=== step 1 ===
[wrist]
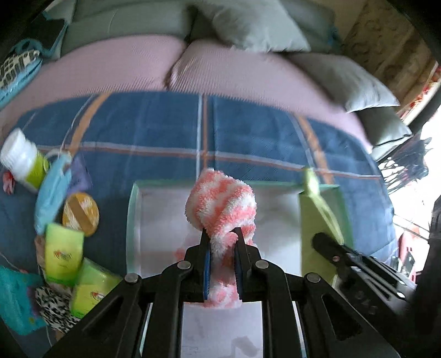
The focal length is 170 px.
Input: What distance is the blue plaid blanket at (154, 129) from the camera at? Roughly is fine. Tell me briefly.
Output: Approximately 23 cm.
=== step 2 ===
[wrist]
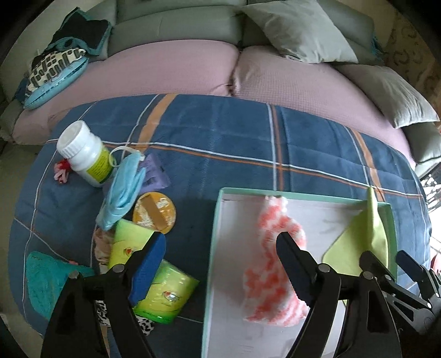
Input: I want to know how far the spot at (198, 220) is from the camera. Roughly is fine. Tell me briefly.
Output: Roughly 20 cm from the viewpoint.
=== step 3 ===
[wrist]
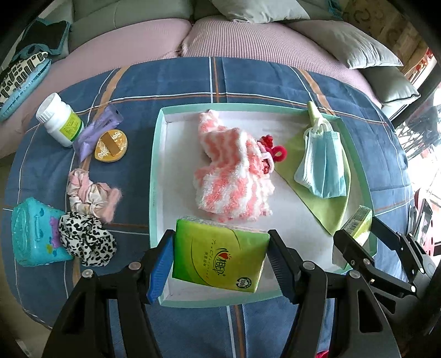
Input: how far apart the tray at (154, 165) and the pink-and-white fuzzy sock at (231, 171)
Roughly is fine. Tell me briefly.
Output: approx 9 cm
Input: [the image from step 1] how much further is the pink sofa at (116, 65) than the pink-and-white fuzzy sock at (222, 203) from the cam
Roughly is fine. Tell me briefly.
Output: Approximately 19 cm.
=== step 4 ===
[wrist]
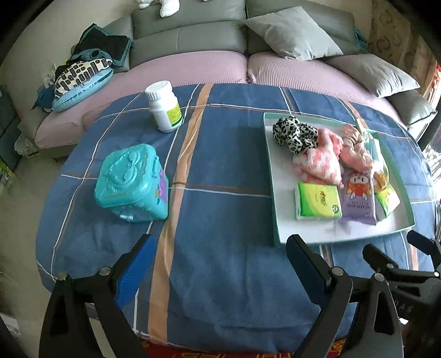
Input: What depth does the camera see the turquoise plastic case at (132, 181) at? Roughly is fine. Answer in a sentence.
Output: That's 16 cm.
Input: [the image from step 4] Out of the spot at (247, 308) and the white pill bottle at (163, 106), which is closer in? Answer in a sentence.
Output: It looks like the spot at (247, 308) is nearer.
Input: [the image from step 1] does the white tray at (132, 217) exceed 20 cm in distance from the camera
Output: No.
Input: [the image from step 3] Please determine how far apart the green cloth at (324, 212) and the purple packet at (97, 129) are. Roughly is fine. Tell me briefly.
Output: 35 cm
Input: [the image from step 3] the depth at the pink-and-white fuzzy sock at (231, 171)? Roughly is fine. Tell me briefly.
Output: Maybe 14 cm.
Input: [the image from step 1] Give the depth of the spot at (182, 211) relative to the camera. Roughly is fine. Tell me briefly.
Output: Depth: 19 cm.
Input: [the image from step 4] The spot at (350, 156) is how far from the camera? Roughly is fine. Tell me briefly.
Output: Looks like 20 cm.
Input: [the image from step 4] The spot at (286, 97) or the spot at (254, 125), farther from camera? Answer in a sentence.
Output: My answer is the spot at (286, 97).
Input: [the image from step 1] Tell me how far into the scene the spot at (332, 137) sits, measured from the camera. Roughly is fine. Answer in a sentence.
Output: It's 33 cm away.
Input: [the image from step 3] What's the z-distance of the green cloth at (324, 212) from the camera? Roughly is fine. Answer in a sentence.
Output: I'd estimate 19 cm.
